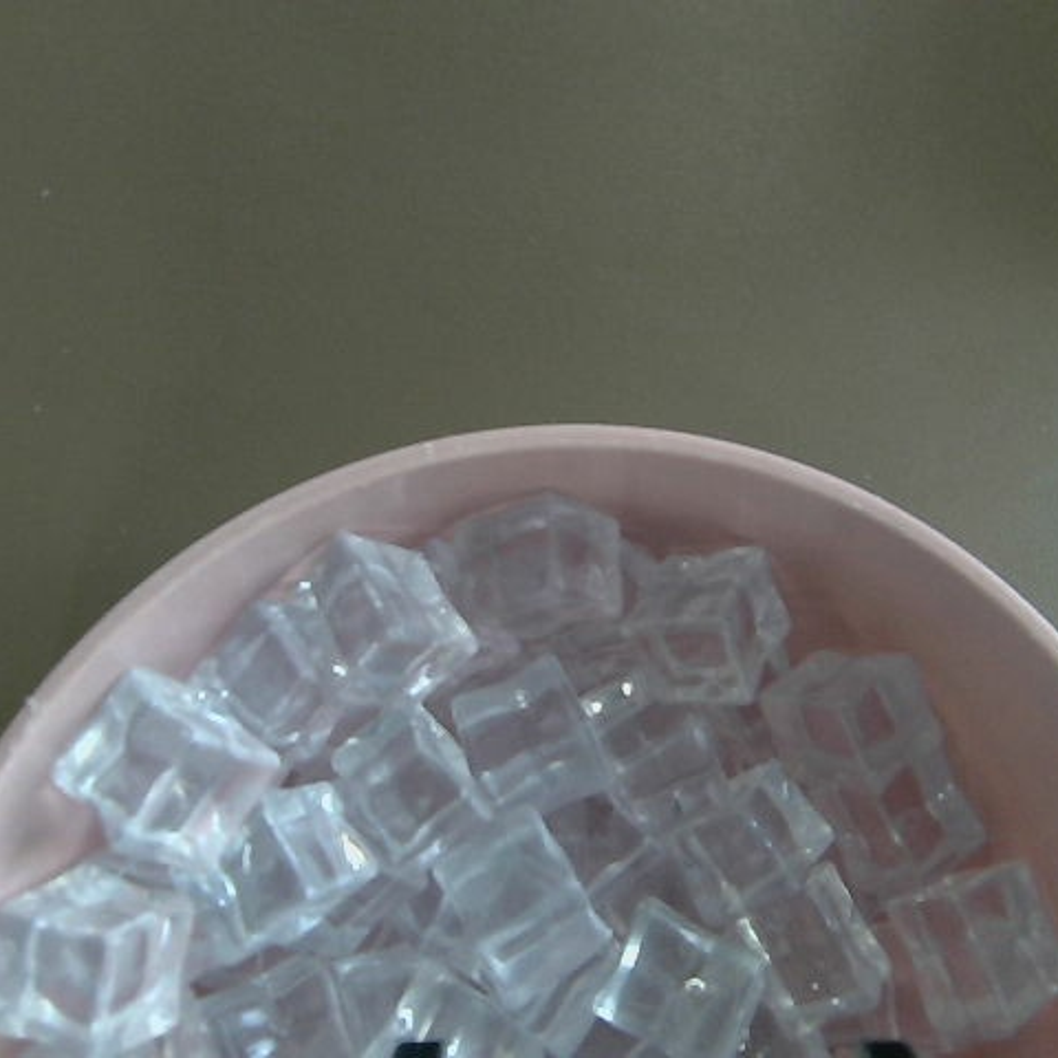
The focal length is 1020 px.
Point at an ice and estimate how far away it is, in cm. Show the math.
Pixel: (170, 772)
Opposite edges: (91, 721), (237, 831)
Apparent size = √((237 - 91)² + (831 - 721)²) = 183 px
True size ≈ 2.8 cm
Depth = focal length · true size / apparent size = 1020 · 2.8 / 183 = 15.6 cm
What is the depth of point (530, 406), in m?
0.254
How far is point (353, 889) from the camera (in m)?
0.179
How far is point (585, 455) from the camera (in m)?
0.158
